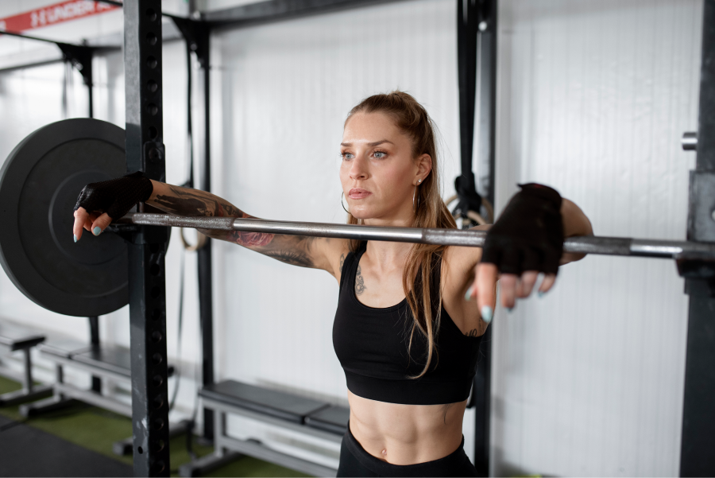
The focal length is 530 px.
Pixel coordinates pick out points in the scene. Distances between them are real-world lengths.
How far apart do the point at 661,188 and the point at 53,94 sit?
13.2ft

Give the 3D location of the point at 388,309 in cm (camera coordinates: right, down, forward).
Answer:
(7, 17, 129)

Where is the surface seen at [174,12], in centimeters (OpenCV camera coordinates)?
(-108, -134, 312)

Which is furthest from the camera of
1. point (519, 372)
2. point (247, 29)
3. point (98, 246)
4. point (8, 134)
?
point (8, 134)

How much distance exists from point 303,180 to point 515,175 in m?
1.16

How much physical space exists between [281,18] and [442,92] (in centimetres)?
108

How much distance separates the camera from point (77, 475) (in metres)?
2.90

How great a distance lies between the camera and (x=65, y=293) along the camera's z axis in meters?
1.37

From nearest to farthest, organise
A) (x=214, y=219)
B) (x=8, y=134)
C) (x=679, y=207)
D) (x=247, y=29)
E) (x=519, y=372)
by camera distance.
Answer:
(x=214, y=219) → (x=679, y=207) → (x=519, y=372) → (x=247, y=29) → (x=8, y=134)

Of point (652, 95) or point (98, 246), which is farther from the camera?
point (652, 95)

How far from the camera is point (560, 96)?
2.20m

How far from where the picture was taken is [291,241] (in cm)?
157

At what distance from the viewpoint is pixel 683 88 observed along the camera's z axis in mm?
1970

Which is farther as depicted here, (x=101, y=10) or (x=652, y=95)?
(x=101, y=10)

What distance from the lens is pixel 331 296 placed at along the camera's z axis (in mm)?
2855

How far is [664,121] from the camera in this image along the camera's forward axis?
201 centimetres

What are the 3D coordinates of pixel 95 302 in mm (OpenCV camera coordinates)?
(-708, 172, 1426)

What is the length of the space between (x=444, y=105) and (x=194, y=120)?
1.63 metres

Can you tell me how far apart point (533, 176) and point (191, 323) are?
2.34 metres

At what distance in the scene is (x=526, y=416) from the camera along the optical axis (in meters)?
2.39

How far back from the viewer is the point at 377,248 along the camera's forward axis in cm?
142

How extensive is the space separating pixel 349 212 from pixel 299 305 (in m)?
1.64
